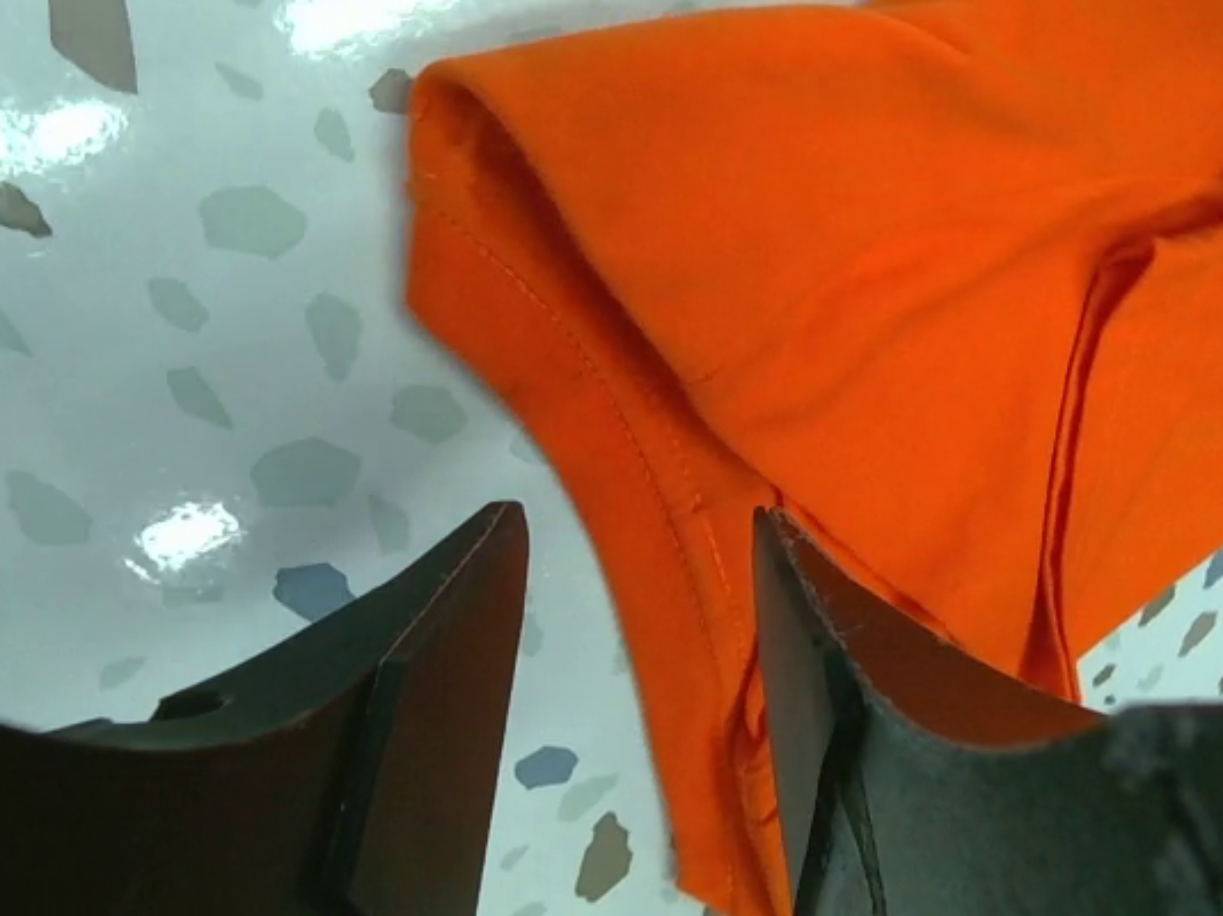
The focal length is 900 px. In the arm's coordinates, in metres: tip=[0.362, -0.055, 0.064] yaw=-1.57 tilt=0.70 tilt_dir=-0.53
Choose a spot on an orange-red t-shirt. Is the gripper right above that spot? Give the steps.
Orange-red t-shirt: at (901, 253)
Going straight down, the gripper lands at: (552, 433)
Offset right in the image ~ 0.081 m
Offset up in the image ~ 0.037 m
Image right, in the arm's axes = (cos(yaw), sin(yaw)) = (cos(-1.57), sin(-1.57)) = (0.001, -1.000)
Image up, in the arm's axes = (-sin(yaw), cos(yaw)) = (1.000, 0.001)
Move = offset right * image right + offset up * image up = 0.081 * (0.001, -1.000) + 0.037 * (1.000, 0.001) = (0.037, -0.081) m
New position = tip + move = (0.362, -0.055) + (0.037, -0.081) = (0.399, -0.136) m
Distance to move = sqrt(0.037**2 + (-0.081)**2) = 0.089 m
Lined up (within 0.02 m)? 0.089 >= 0.02, so no
